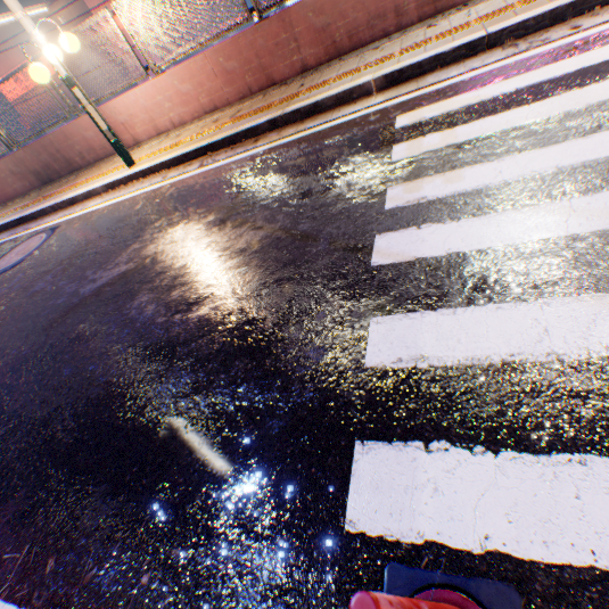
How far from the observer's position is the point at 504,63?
3.87 m

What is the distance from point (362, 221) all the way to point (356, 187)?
1.95 feet

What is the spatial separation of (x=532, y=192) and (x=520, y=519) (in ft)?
6.25

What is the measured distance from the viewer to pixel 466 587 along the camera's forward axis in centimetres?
113

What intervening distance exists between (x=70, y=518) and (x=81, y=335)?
1861mm

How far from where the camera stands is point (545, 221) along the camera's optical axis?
6.72 ft

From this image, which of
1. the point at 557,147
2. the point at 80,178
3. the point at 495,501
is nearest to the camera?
the point at 495,501

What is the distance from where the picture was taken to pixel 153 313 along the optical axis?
3143 mm

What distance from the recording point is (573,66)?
319cm

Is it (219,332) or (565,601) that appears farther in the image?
(219,332)

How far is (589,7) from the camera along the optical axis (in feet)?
12.3

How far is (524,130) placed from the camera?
279 cm

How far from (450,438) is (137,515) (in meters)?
1.52

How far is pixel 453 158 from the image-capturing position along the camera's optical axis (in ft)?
9.58

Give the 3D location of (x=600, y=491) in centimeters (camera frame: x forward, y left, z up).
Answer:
(117, -94, -59)

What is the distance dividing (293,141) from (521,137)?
2976 millimetres

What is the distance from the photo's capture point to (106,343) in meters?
3.11

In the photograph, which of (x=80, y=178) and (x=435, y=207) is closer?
(x=435, y=207)

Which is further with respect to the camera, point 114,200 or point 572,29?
point 114,200

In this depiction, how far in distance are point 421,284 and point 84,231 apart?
5854 mm

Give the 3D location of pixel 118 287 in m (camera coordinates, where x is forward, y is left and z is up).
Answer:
(3.82, 1.94, 0.19)

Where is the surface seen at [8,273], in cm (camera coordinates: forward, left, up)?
(602, 485, 52)

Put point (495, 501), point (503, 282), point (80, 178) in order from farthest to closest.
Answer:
point (80, 178) → point (503, 282) → point (495, 501)
